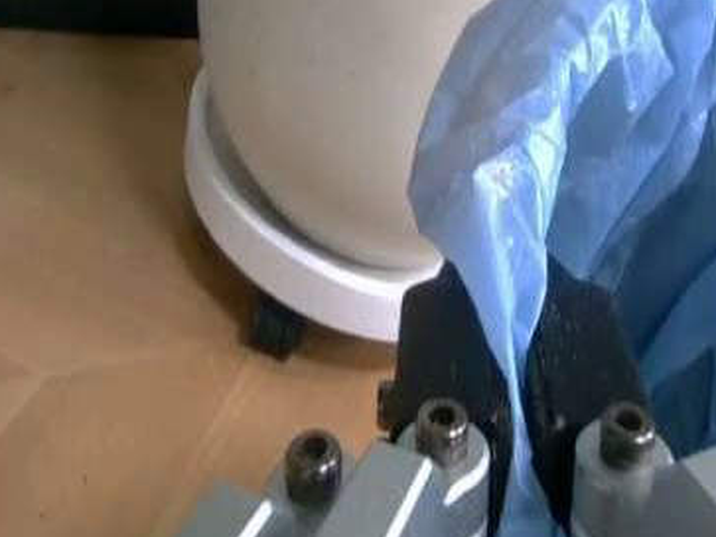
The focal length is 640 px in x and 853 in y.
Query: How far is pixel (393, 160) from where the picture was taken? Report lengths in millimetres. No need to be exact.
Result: 526 millimeters
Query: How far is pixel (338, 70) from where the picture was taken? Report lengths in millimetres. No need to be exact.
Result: 503 millimeters
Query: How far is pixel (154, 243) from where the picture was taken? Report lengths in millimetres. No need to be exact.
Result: 716 millimeters
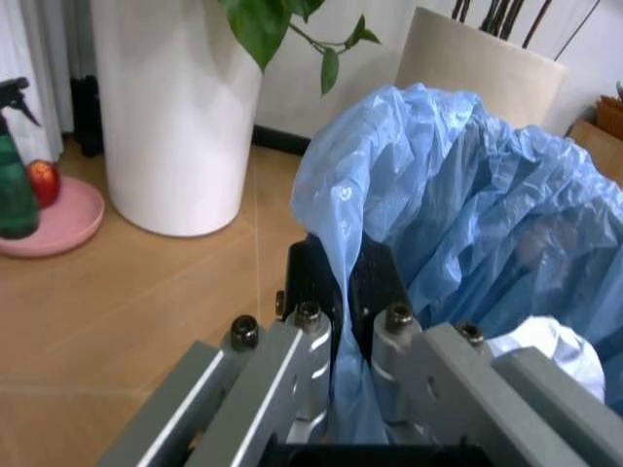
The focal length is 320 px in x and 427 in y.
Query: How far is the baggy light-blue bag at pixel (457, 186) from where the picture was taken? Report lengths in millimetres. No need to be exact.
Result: 184 millimeters
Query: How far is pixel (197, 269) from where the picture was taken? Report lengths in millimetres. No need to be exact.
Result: 724 millimeters
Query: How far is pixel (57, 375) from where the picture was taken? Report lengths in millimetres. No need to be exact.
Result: 499 millimeters
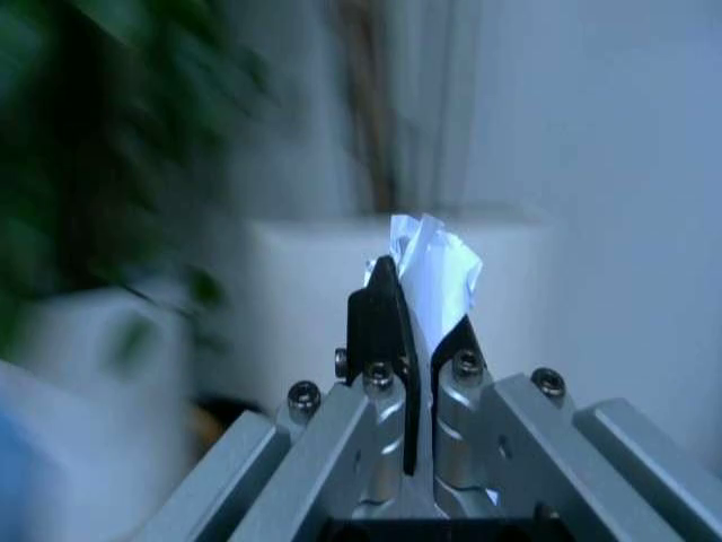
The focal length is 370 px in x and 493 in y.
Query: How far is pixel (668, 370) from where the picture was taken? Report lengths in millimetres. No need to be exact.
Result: 688 millimeters
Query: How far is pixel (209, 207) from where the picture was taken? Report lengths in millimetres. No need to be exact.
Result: 810 millimeters
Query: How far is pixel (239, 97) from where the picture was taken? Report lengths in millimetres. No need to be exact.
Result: 740 millimeters
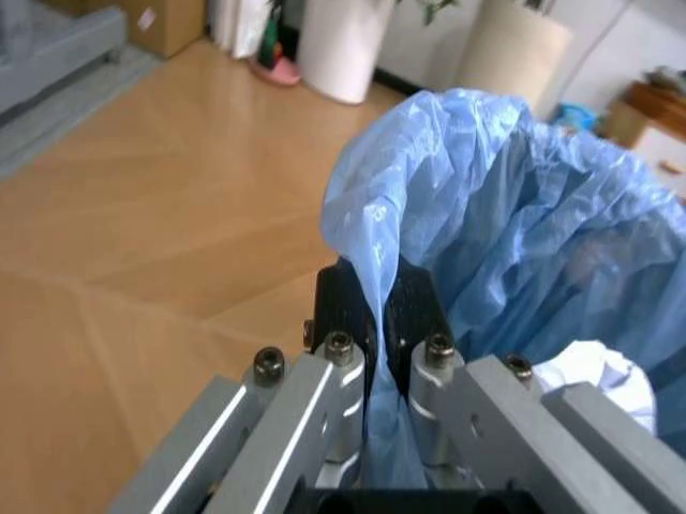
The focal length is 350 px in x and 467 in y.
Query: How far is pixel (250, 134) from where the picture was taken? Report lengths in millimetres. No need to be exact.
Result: 1050 millimeters
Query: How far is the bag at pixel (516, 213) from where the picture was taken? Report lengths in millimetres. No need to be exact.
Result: 186 millimeters
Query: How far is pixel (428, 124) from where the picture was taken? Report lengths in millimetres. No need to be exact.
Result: 149 millimeters
